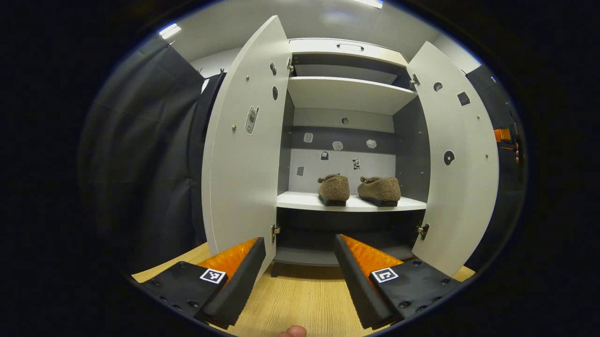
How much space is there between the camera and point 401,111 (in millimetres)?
509

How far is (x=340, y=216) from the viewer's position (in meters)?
0.649

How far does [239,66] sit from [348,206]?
1.362 feet

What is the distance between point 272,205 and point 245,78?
30.9 cm

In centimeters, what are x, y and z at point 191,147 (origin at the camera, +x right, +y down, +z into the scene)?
(-69.7, -17.5, 77.8)

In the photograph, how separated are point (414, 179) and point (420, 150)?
5.13 inches

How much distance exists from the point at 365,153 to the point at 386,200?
358 mm

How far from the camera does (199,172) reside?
2.586ft

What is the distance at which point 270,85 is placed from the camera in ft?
0.883

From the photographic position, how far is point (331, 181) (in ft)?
1.189

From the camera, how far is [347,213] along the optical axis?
642mm

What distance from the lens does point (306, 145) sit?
667 millimetres

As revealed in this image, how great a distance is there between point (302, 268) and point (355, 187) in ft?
1.577

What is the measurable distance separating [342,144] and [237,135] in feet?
1.798

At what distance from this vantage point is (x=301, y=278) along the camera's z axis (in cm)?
45.1

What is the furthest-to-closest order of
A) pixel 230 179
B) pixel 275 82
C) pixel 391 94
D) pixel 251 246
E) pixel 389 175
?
pixel 389 175 > pixel 391 94 > pixel 275 82 > pixel 230 179 > pixel 251 246

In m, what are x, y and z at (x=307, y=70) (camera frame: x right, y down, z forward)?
(0.038, -0.522, 0.545)

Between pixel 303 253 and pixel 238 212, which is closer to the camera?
pixel 238 212

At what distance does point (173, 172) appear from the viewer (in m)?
0.661

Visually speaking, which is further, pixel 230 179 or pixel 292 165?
pixel 292 165

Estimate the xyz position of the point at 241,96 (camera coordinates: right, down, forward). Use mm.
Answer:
(-80, -117, 172)

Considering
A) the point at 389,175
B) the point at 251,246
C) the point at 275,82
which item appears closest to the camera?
the point at 251,246

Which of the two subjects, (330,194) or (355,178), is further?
(355,178)
